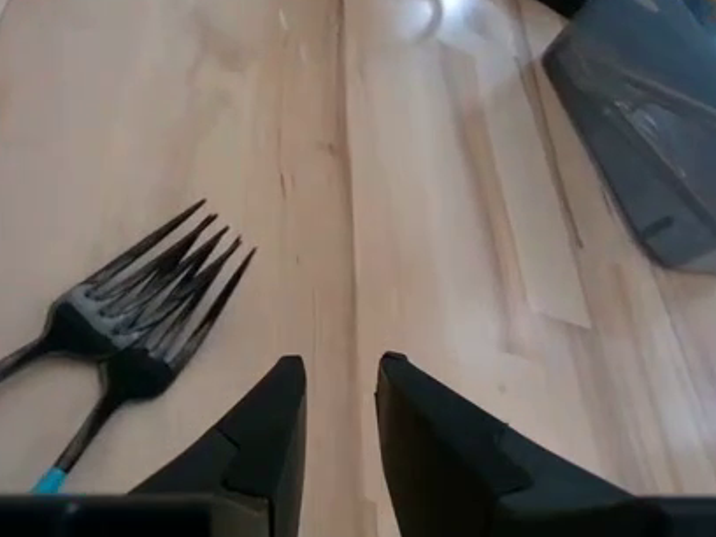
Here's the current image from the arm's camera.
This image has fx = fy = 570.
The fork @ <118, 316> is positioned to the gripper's left.
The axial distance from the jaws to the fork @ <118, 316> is 2 in.
